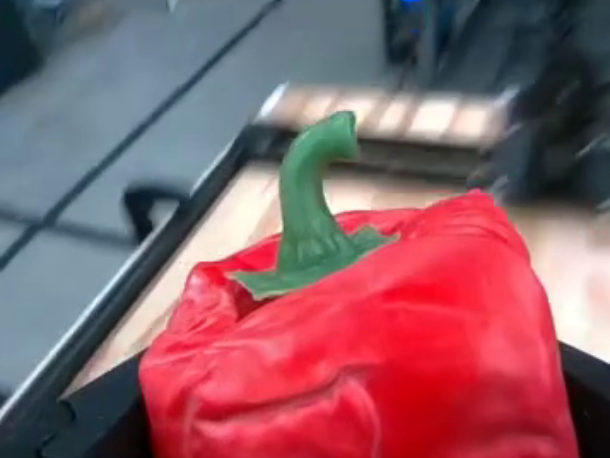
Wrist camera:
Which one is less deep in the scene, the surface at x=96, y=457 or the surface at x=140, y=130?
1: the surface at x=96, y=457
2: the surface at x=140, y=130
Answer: 1
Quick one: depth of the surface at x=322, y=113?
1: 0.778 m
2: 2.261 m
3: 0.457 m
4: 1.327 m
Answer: 1
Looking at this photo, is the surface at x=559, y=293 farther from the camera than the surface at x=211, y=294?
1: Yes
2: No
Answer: 1
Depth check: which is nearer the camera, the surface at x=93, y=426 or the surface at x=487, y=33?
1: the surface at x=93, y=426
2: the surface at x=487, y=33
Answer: 1
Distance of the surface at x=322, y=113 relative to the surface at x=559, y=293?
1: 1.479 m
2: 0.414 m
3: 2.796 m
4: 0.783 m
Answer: 2
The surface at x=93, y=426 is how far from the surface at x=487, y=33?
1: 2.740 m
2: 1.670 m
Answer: 1
